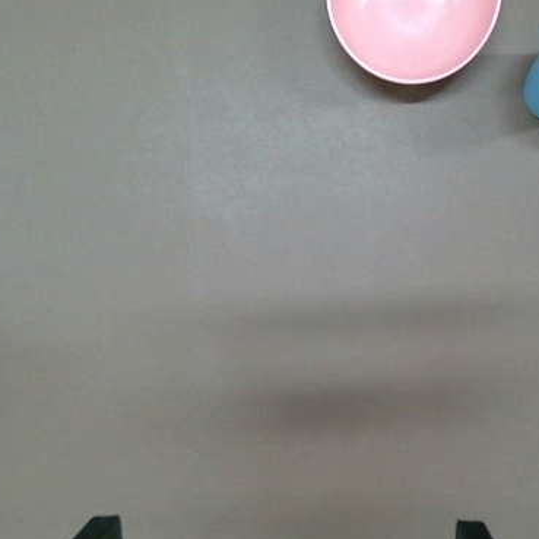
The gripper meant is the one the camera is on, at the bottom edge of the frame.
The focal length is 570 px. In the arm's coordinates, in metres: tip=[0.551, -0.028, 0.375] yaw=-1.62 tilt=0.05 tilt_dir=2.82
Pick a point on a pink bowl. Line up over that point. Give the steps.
Pink bowl: pixel (412, 28)
Going straight down, the gripper lands at: (321, 322)
Gap right in the picture ≈ 0.082 m
Gap up in the picture ≈ 0.255 m
Picture right, in the arm's axes = (cos(yaw), sin(yaw)) = (cos(-1.62), sin(-1.62)) = (-0.049, -0.999)
Picture up, in the arm's axes = (-sin(yaw), cos(yaw)) = (0.999, -0.049)
Move = gap right * picture right + gap up * picture up = 0.082 * (-0.049, -0.999) + 0.255 * (0.999, -0.049) = (0.251, -0.094) m
New position = tip + move = (0.551, -0.028) + (0.251, -0.094) = (0.802, -0.122) m
Distance to move = sqrt(0.251^2 + (-0.094)^2) = 0.268 m
Lined up already (within 0.02 m)? 0.268 >= 0.02, so no
